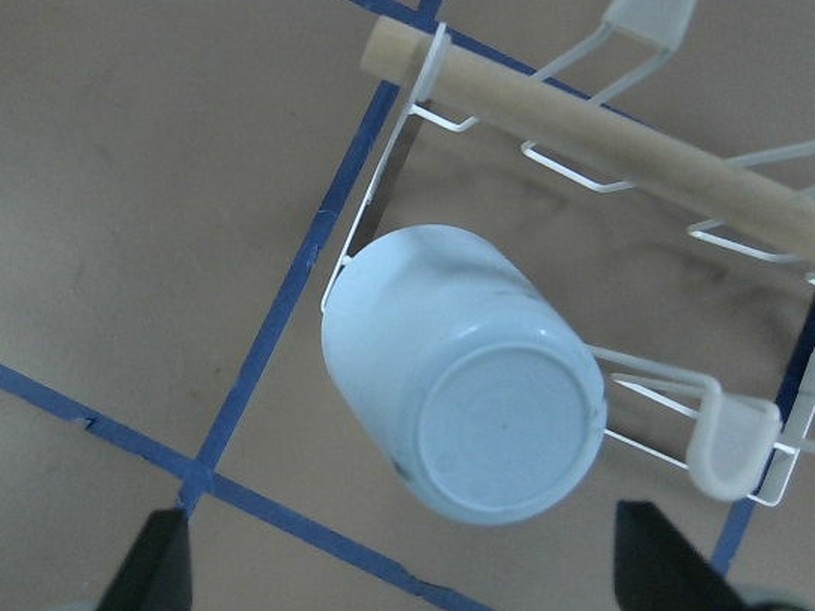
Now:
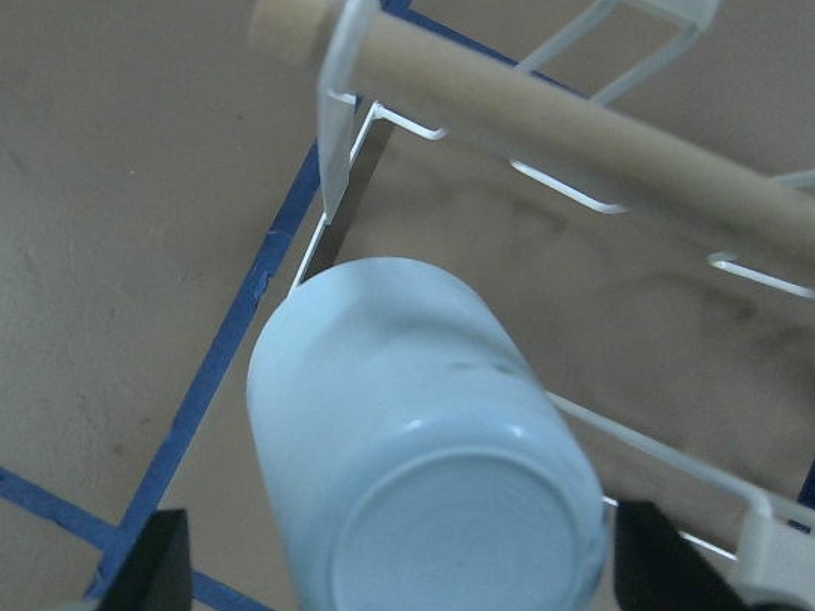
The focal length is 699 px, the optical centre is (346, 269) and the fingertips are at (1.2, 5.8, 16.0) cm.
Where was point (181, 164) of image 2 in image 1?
[243, 154]
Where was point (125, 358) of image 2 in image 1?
[199, 319]
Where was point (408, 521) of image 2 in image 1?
[470, 395]
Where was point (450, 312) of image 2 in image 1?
[488, 260]
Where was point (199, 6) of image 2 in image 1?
[256, 18]
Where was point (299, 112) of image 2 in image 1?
[343, 109]
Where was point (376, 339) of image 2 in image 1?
[436, 278]
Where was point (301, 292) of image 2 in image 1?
[366, 253]
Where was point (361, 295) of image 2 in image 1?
[419, 250]
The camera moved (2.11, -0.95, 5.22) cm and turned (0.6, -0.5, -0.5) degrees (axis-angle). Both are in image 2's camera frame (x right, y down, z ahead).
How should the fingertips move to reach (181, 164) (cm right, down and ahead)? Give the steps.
Match in image 1: (243, 154)
Lens distortion: small
Without the rotation = (243, 154) rotated by (-0.6, 0.5, 0.5) degrees = (250, 161)
Parallax in x = 250 - 181 = 69 px
Pixels from centre = 250 - 346 = -96 px
Depth = (focal length · move right - pixels from centre · move ahead) / parallax = (699 · 2.11 - (-96) · 5.22) / 69 = (1474.89 - (-501.12)) / 69 = 1976.01 / 69 = 28.6 cm
Right of the camera = (x - centre x) · depth / focal length = (181 - 346) · 28.6 / 699 = -6.8 cm
Down from the camera = (y - centre y) · depth / focal length = (164 - 269) · 28.6 / 699 = -4.3 cm
From the fingertips = (right, down, depth) - fingertips = (-6.8, -4.3, 28.6) - (1.2, 5.8, 16.0) = (-8.0, -10.1, 12.6) cm
Is that point where the fingertips would close? no
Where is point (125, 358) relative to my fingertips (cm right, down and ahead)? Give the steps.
Match in image 1: (199, 319)
Lens distortion: small
Without the rotation = (199, 319) rotated by (-0.6, 0.5, 0.5) degrees = (205, 325)
Parallax in x = 205 - 125 = 80 px
Pixels from centre = 205 - 346 = -141 px
Depth = (focal length · move right - pixels from centre · move ahead) / parallax = (699 · 2.11 - (-141) · 5.22) / 80 = (1474.89 - (-736.02)) / 80 = 2210.91 / 80 = 27.6 cm
Right of the camera = (x - centre x) · depth / focal length = (125 - 346) · 27.6 / 699 = -8.7 cm
Down from the camera = (y - centre y) · depth / focal length = (358 - 269) · 27.6 / 699 = 3.5 cm
From the fingertips = (right, down, depth) - fingertips = (-8.7, 3.5, 27.6) - (1.2, 5.8, 16.0) = (-9.9, -2.3, 11.6) cm
Is that point where the fingertips would close? no
